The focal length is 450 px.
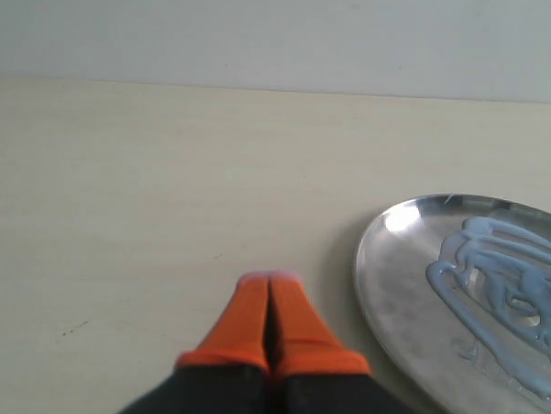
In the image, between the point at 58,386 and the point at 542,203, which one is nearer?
the point at 58,386

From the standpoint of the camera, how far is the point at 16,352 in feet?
0.962

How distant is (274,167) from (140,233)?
165 mm

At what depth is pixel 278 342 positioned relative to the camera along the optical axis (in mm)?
96

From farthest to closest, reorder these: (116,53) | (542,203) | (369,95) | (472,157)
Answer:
1. (369,95)
2. (116,53)
3. (472,157)
4. (542,203)

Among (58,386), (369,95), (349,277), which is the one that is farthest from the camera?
(369,95)

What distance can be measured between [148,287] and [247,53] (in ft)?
1.282

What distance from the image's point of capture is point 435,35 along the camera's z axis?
614mm

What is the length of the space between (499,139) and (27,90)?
0.614 m

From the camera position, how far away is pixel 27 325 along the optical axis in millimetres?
310

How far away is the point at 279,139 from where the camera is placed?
536 millimetres

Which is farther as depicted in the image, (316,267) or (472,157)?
(472,157)

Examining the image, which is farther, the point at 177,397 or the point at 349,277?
the point at 349,277

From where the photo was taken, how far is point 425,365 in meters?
0.298

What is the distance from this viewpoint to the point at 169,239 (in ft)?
1.267

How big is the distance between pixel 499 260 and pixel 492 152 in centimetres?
20.1

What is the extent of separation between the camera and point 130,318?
0.320 m

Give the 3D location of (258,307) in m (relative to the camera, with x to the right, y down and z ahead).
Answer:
(-0.004, 0.022, 0.097)

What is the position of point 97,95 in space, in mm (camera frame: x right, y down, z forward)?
(-237, -149, 595)

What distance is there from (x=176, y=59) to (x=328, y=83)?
21.8cm

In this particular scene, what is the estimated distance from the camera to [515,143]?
57.1 cm

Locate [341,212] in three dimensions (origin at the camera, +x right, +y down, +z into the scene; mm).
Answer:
(63, 5, 434)

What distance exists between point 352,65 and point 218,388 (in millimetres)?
622
